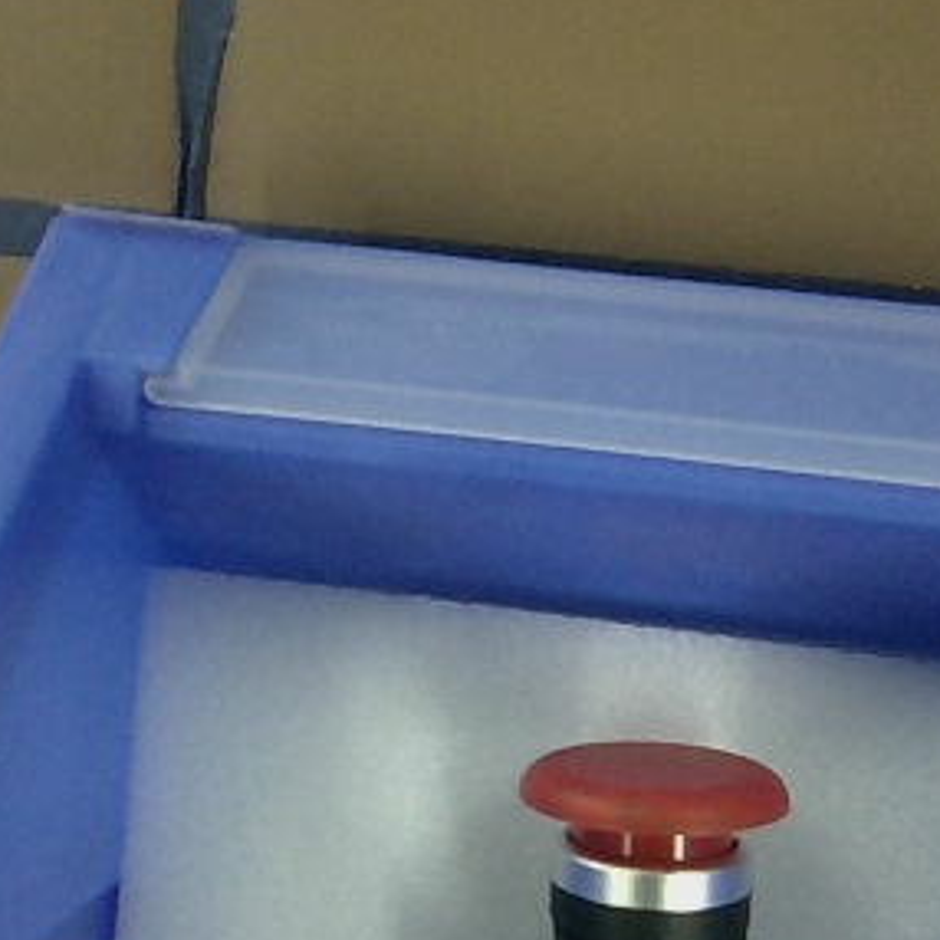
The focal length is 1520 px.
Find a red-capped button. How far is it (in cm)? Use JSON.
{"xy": [649, 803], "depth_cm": 21.0}
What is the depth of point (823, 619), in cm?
23.5
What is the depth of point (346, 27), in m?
0.262
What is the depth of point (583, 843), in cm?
21.9
